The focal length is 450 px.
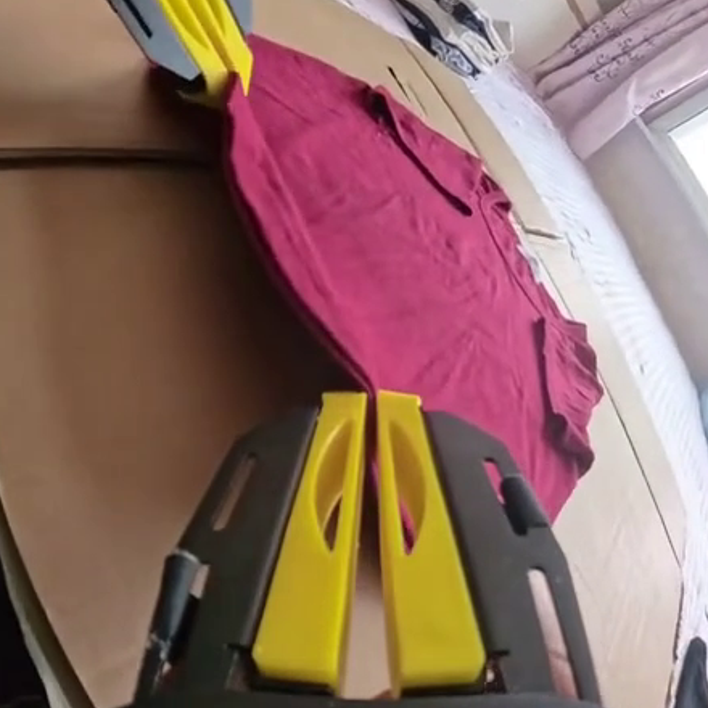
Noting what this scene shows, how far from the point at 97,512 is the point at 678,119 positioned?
4.45m

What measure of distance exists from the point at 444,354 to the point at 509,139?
4.958ft

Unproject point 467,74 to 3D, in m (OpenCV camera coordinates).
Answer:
(0.458, -1.168, 1.654)

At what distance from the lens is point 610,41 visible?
102.35 inches

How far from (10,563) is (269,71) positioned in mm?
601

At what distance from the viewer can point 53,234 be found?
28.6 centimetres

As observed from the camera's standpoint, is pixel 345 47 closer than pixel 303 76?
No

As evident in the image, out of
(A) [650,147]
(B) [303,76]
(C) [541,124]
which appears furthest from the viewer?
(A) [650,147]

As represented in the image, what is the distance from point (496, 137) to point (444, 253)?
0.99 metres

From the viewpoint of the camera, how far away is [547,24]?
2615 mm

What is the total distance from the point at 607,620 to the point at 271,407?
57.7 centimetres

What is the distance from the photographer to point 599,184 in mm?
3048

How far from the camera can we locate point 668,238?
283.5 cm

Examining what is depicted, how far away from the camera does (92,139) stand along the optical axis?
1.115 feet

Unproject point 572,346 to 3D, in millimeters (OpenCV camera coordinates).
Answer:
(402, -20, 773)

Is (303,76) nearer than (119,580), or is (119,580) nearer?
(119,580)

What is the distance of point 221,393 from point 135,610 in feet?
0.52

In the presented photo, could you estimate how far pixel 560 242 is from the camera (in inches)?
50.46

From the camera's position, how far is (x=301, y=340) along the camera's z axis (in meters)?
0.39

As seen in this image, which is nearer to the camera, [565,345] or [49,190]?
[49,190]

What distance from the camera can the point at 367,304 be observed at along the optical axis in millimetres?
440

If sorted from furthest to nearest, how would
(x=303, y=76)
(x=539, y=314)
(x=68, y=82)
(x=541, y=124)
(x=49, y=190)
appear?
(x=541, y=124) → (x=539, y=314) → (x=303, y=76) → (x=68, y=82) → (x=49, y=190)

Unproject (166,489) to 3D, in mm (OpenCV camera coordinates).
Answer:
(-119, 83, 262)
